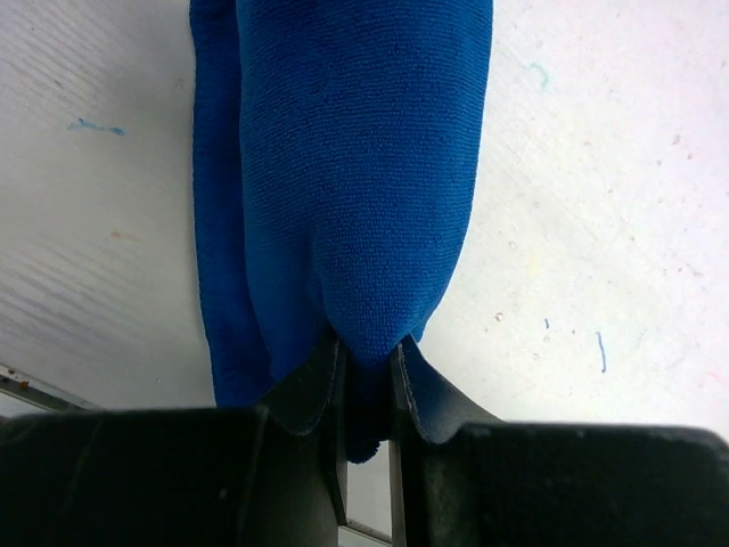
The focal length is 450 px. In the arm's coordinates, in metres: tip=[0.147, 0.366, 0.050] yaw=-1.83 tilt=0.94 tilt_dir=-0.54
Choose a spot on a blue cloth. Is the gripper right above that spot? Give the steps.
Blue cloth: pixel (340, 107)
Where the gripper would land: (334, 323)
Error right in the picture ≈ -0.021 m
Error up in the picture ≈ 0.062 m
Picture right, in the arm's axes = (cos(yaw), sin(yaw)) = (cos(-1.83), sin(-1.83)) = (-0.256, -0.967)
Picture up, in the arm's axes = (-sin(yaw), cos(yaw)) = (0.967, -0.256)
Move = error right × picture right + error up × picture up = -0.021 × (-0.256, -0.967) + 0.062 × (0.967, -0.256) = (0.065, 0.004) m
New position = tip + move = (0.147, 0.366) + (0.065, 0.004) = (0.212, 0.370) m
Distance to move = √(0.065² + 0.004²) = 0.065 m
Lined up (within 0.02 m)? 0.065 ≥ 0.02, so no
